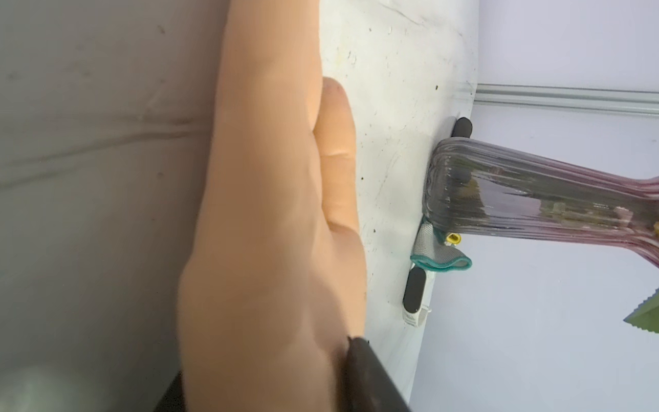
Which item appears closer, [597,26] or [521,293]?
[597,26]

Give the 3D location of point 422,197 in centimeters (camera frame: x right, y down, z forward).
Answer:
(9.8, -1.1, 39.8)

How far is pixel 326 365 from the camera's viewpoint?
0.077 m

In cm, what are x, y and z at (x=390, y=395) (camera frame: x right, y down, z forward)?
(1.2, 3.7, 8.0)

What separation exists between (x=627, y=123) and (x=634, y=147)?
4.4 centimetres

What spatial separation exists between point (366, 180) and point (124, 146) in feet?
0.528

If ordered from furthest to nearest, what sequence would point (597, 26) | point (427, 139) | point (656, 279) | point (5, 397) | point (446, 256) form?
point (656, 279)
point (597, 26)
point (446, 256)
point (427, 139)
point (5, 397)

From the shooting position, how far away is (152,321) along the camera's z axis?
0.279ft

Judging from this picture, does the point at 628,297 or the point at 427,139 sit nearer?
the point at 427,139

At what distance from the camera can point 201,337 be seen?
0.210ft

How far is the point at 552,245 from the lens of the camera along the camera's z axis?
2.278ft

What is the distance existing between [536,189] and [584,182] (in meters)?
0.037

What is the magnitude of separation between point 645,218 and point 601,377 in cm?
41.9

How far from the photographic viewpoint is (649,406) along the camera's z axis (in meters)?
0.627

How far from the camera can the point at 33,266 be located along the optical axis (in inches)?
2.22

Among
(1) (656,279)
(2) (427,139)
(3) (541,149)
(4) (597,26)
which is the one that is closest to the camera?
(2) (427,139)

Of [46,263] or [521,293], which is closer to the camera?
[46,263]

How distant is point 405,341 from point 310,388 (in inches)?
17.39

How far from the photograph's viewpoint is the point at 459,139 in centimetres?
40.7

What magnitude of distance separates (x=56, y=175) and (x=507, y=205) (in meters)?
0.411

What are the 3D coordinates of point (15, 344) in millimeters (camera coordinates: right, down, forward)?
(-56, 23, 57)

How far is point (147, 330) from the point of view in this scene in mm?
84

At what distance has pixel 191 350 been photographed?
2.54 inches
